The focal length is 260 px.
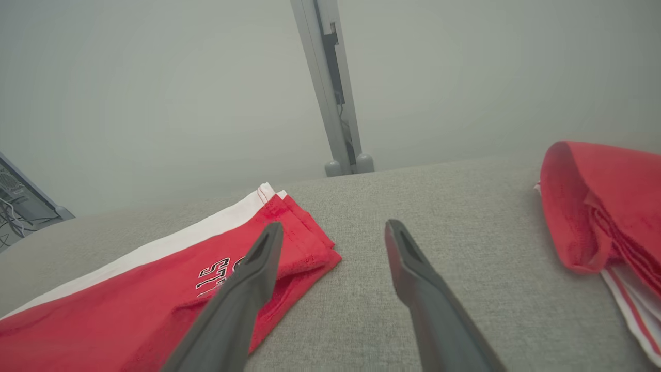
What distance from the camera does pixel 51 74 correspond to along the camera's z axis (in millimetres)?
549

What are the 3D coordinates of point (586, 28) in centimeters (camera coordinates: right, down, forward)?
(40.7, -28.5, 37.9)

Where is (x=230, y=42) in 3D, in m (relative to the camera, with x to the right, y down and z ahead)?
(-0.189, -0.309, 0.472)

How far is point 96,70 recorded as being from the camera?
1.750 ft

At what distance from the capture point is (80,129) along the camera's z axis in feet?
2.098

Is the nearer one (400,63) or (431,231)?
(431,231)

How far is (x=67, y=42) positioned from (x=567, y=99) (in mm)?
1000

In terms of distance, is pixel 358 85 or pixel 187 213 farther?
pixel 358 85

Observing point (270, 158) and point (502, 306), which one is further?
point (270, 158)

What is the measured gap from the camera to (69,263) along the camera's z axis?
295mm

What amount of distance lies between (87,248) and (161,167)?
43.7 centimetres

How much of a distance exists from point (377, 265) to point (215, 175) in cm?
62.3

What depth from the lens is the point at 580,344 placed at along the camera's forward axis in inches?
4.63

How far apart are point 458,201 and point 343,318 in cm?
13.4

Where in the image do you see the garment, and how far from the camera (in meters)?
(129,294), 0.211 meters

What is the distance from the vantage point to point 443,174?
0.817 ft

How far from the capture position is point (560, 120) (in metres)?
0.478

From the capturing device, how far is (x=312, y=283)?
18.1 cm
